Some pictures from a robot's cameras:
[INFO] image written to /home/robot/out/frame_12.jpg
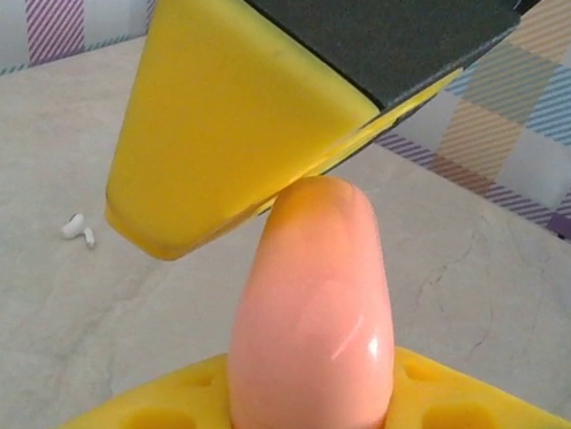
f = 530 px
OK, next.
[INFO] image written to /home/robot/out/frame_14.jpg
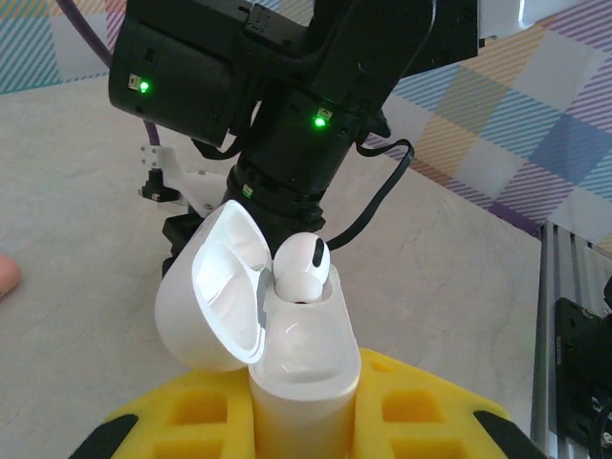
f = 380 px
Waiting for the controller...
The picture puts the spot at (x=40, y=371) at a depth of 0.260 meters.
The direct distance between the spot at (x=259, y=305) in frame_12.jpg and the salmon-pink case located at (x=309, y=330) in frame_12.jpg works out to 0.008 meters.
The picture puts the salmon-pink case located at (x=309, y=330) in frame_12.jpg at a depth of 0.062 meters.
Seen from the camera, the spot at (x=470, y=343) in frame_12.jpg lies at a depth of 0.456 meters.
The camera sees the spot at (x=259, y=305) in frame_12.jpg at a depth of 0.066 meters.
